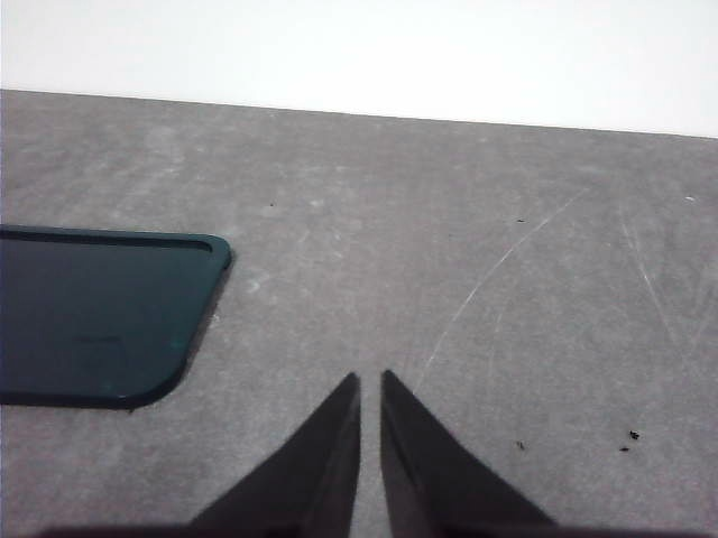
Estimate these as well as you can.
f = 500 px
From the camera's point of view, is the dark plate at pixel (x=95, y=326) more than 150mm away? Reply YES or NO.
YES
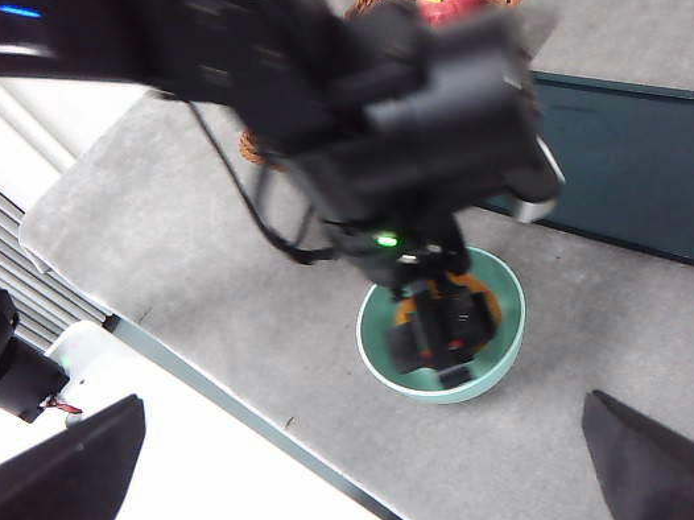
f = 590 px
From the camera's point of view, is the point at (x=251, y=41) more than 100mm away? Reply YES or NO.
YES
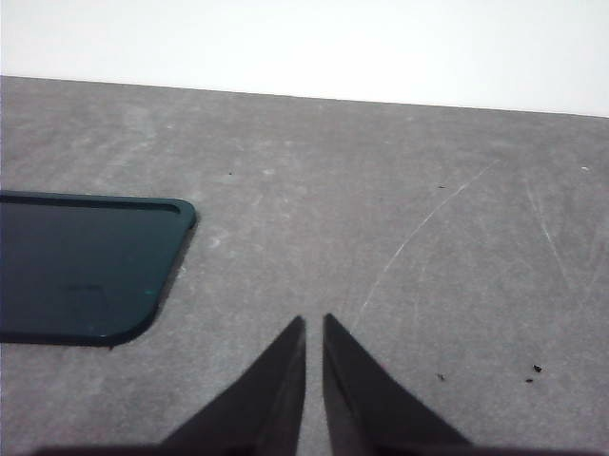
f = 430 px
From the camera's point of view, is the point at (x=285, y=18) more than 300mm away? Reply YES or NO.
YES
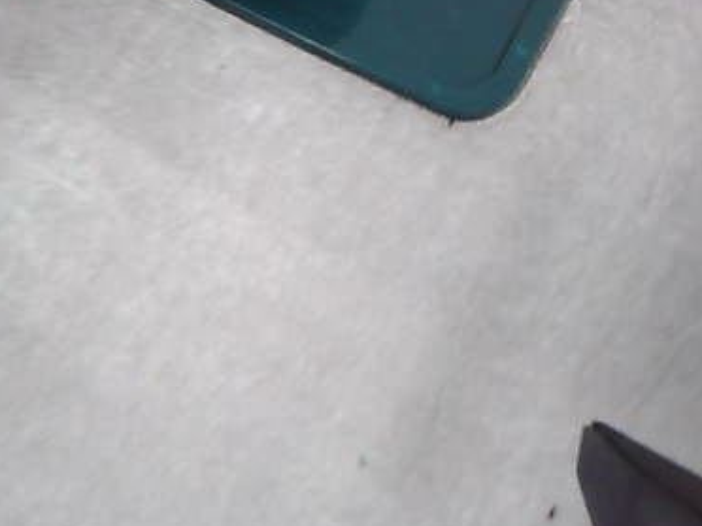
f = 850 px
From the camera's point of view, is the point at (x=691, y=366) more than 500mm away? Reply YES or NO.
NO
